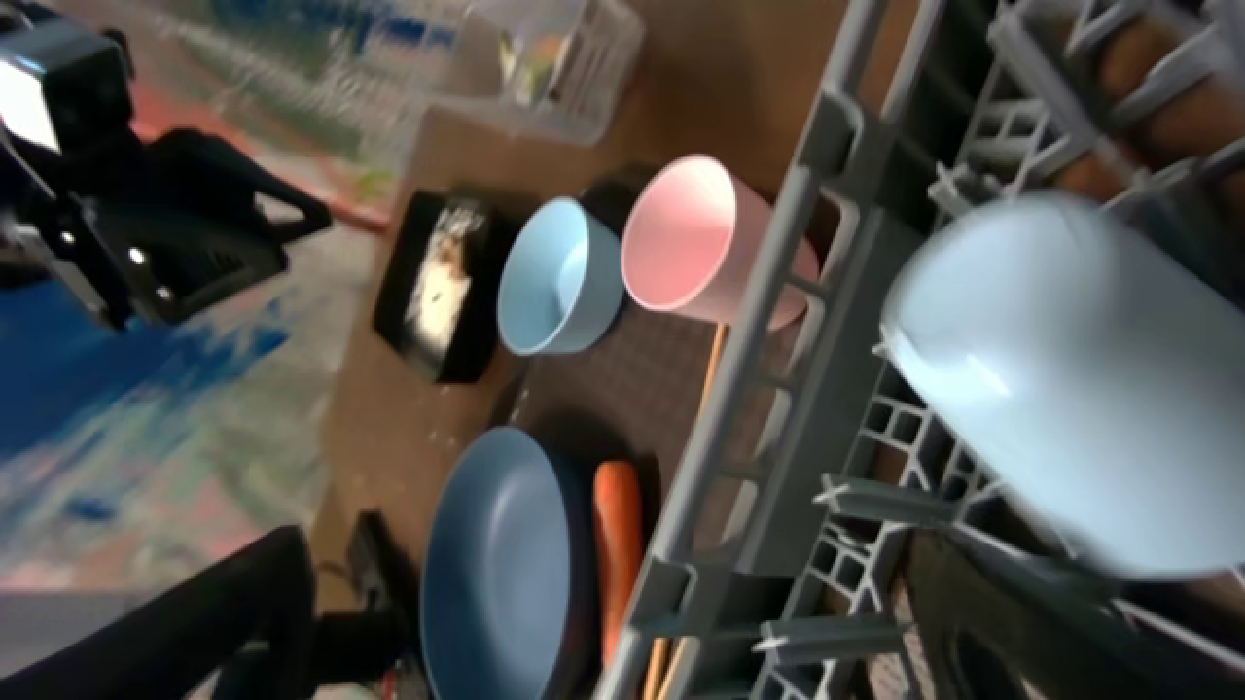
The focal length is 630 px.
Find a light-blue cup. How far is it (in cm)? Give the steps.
Pixel: (537, 284)
Edge pixels: (561, 199), (561, 352)
Span in pixels = 352 − 199 = 153 px
Real span ≈ 11.7 cm
Depth = focal length × real span ÷ span in pixels = 630 × 11.7 ÷ 153 = 48.2 cm
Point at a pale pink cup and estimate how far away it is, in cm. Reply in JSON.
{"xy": [697, 222], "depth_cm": 33.3}
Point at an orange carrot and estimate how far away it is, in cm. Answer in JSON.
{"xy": [615, 485], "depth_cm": 38.6}
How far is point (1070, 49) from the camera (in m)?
0.25
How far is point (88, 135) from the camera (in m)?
0.27
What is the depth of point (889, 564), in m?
0.26
